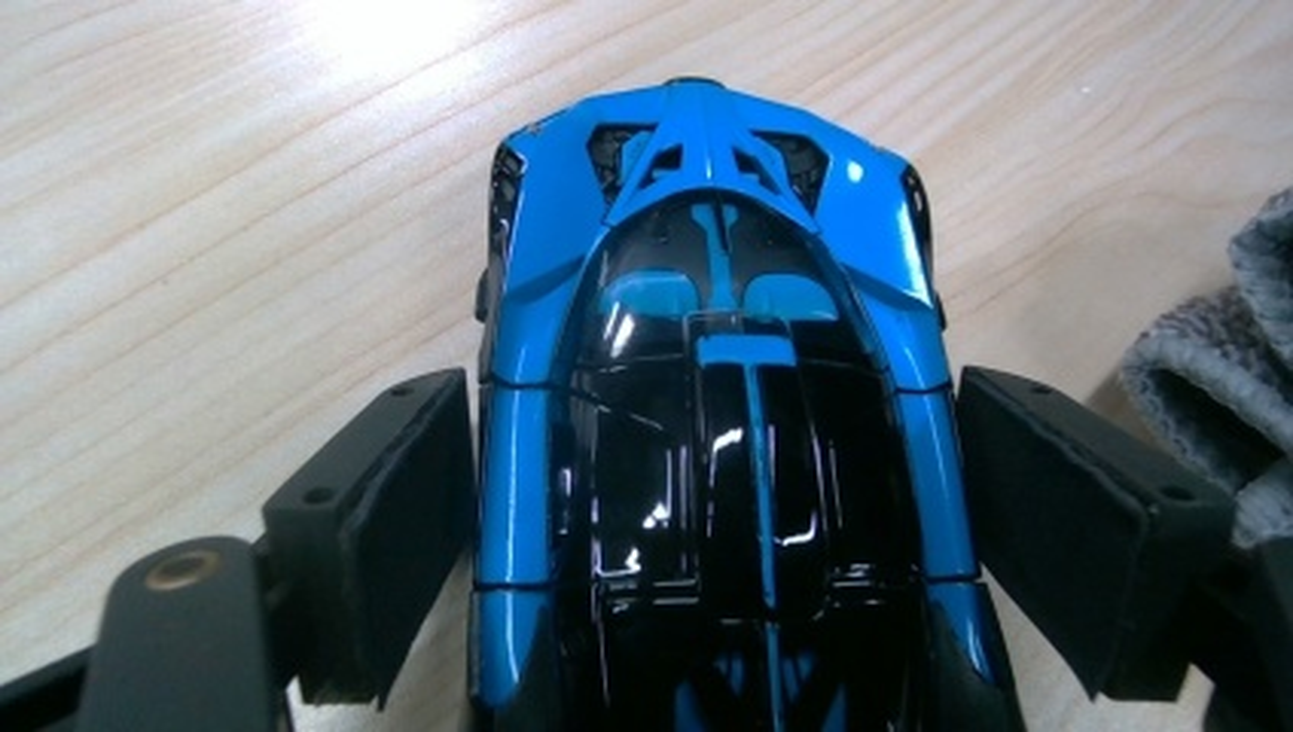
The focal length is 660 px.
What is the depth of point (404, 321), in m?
0.115
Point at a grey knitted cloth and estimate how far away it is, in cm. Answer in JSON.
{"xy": [1209, 358], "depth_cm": 8.6}
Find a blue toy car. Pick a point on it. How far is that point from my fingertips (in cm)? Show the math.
Where the fingertips would meet: at (703, 410), depth ≈ 11.4 cm
Blue toy car: at (730, 587), depth ≈ 6.6 cm
Ahead = object depth - fingertip depth = 6.6 - 11.4 = -4.8 cm
Right of the fingertips ≈ -0.1 cm
Down from the fingertips ≈ 1.4 cm
Total distance = √(ahead² + right² + down²) = √((-4.8)² + (-0.1)² + 1.4²) = 5.0 cm
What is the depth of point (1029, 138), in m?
0.141
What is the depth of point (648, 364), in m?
0.075
